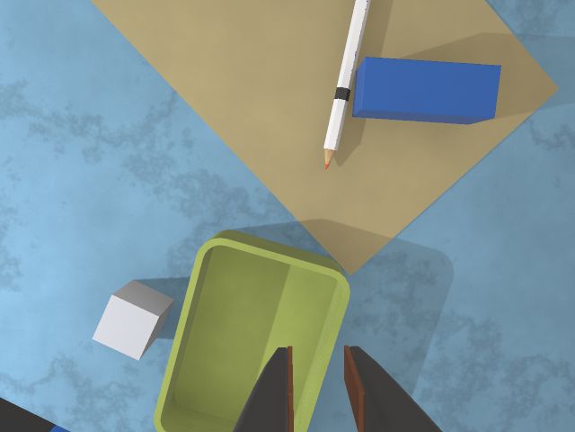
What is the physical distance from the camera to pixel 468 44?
275mm

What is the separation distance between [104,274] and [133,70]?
0.508ft

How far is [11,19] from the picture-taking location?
279mm

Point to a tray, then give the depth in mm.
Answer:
(248,329), 301 mm

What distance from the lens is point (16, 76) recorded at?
0.930ft

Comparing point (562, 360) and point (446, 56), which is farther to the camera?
point (562, 360)

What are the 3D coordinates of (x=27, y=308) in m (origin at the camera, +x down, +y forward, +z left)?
(0.072, 0.305, 0.204)

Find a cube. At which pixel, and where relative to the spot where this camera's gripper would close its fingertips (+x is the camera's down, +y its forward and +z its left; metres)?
[133,319], offset (0.016, 0.122, 0.118)

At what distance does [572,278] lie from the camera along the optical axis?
296mm

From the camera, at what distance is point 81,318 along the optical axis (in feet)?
1.001

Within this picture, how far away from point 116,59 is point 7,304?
0.207 metres

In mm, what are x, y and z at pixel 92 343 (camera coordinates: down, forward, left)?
(101, 308, 155)

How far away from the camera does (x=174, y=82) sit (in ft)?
0.923

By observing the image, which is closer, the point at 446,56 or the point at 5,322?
the point at 446,56

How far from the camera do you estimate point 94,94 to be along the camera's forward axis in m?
0.284

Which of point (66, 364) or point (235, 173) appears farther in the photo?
point (66, 364)

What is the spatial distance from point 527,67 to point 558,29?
33mm

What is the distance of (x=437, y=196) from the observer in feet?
0.947

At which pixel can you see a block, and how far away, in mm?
[426, 91], 243 mm

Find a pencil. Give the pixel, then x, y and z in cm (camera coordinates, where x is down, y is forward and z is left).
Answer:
(346, 78), at (-9.5, 27.0, -4.1)

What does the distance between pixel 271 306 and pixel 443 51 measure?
0.735ft
